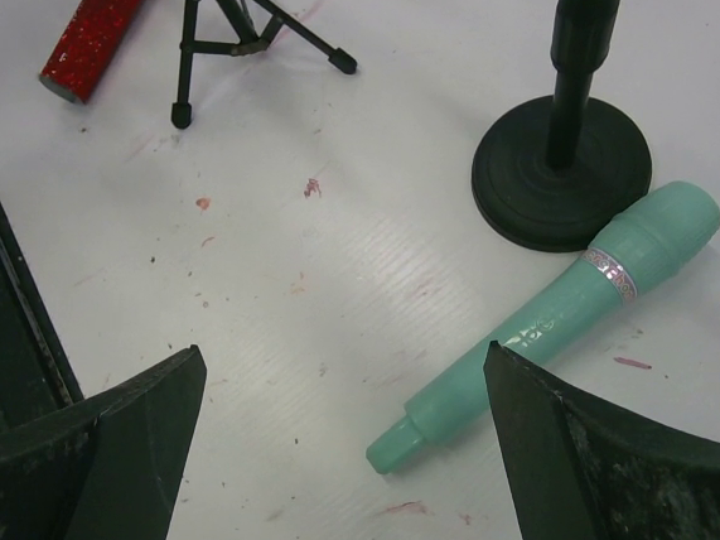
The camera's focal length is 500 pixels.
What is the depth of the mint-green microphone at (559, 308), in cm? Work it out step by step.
Real span ≈ 23.1 cm
Opposite edges: (367, 450), (710, 197)
Apparent span = √((710 - 367)² + (450 - 197)²) = 426 px
Distance = focal length × real span / apparent span = 500 × 23.1 / 426 = 27.1 cm
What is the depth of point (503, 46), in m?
0.367
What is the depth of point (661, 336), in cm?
28.1
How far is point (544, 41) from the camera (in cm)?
35.9
